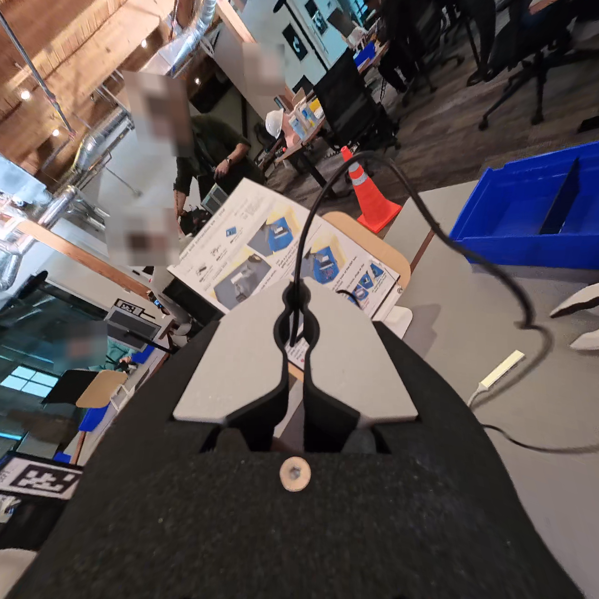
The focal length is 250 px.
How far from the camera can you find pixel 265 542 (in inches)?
1.61

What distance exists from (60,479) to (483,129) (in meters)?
3.146

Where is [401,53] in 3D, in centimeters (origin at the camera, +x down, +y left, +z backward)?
(-284.1, -117.8, -290.7)

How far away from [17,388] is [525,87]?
26.600ft

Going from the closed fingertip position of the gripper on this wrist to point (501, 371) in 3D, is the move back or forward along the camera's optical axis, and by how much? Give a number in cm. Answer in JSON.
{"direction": "forward", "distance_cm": 28.8}

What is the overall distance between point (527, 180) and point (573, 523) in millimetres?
607

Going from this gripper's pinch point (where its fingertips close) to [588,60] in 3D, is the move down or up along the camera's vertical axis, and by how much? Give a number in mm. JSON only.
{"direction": "up", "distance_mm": 1536}

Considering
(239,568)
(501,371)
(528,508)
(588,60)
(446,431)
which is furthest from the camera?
(588,60)

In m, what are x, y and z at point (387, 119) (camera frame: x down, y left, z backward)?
(-2.122, -1.033, -2.966)

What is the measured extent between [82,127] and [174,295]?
493.0 cm

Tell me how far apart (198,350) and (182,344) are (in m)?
2.759

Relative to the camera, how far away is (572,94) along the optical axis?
5.137 feet

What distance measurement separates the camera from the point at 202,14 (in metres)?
4.150

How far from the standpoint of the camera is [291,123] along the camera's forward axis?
2500 mm

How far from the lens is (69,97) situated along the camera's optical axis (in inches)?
140.48

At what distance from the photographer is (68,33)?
2760 mm

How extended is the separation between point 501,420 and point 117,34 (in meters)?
6.145

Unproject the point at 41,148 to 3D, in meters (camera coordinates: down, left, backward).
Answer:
(-2.458, 4.207, -4.095)

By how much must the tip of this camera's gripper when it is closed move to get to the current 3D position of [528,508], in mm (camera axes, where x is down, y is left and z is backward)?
(288, -306, -191)

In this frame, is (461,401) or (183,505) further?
(461,401)

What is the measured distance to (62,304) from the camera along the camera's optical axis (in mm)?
4667

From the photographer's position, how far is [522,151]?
1595 mm

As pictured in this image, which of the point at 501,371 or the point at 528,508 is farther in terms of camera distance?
the point at 501,371

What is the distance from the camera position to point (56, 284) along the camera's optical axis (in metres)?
4.506

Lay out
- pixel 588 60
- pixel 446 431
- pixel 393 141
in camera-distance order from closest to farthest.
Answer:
pixel 446 431 < pixel 588 60 < pixel 393 141

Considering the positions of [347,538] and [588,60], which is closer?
[347,538]

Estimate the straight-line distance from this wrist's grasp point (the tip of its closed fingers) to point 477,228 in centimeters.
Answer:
62.2
